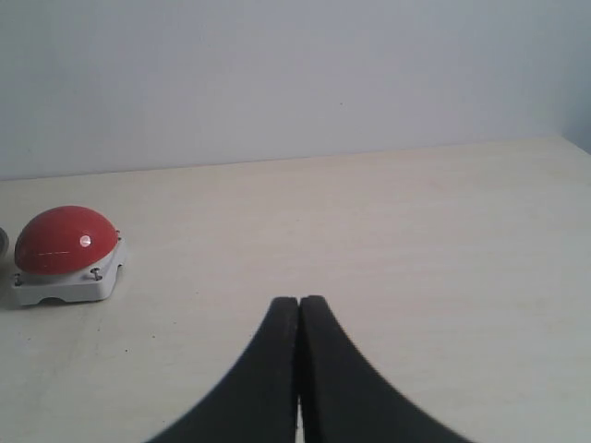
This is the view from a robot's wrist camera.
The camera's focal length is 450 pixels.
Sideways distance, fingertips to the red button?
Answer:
Looks like 20.5 cm left.
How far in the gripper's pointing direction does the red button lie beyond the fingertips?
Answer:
About 28.1 cm along the axis.
